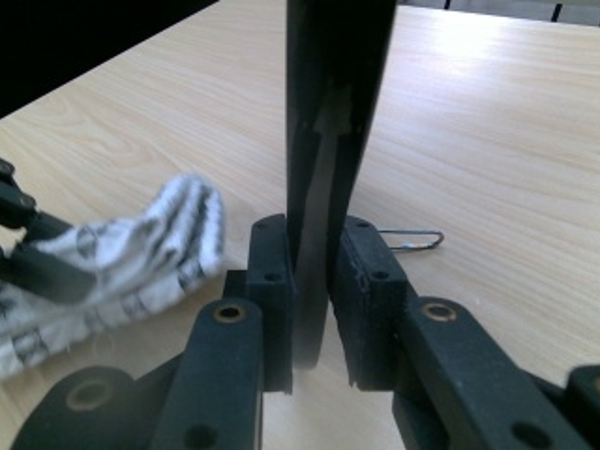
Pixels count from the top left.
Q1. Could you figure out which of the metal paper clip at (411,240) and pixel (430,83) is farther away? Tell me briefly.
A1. Depth comparison of the metal paper clip at (411,240) and pixel (430,83): the farther is pixel (430,83).

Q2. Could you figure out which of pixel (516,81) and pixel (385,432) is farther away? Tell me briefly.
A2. Between pixel (516,81) and pixel (385,432), the object deeper in the scene is pixel (516,81).

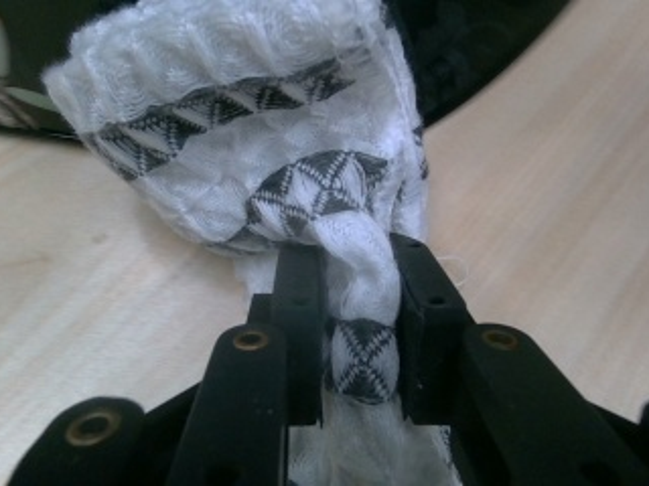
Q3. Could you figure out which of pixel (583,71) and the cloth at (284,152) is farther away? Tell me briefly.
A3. Depth comparison of pixel (583,71) and the cloth at (284,152): the farther is pixel (583,71).

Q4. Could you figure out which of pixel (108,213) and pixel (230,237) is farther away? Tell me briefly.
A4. Between pixel (108,213) and pixel (230,237), the object deeper in the scene is pixel (108,213).

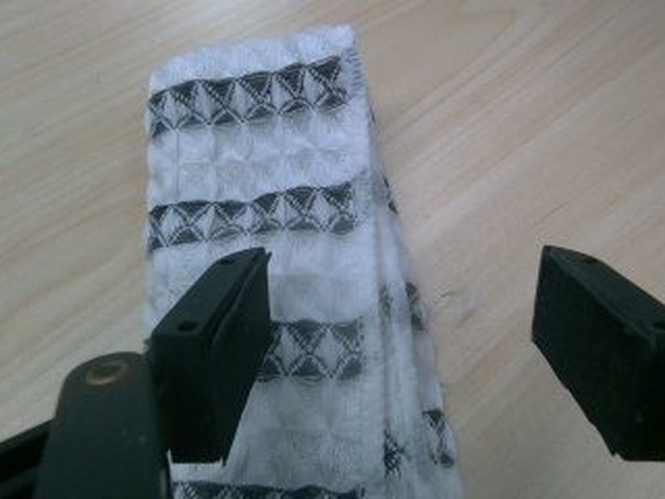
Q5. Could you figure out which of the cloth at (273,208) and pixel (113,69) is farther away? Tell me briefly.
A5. Depth comparison of the cloth at (273,208) and pixel (113,69): the farther is pixel (113,69).

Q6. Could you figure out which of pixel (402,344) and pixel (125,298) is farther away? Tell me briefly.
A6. Between pixel (402,344) and pixel (125,298), the object deeper in the scene is pixel (125,298).

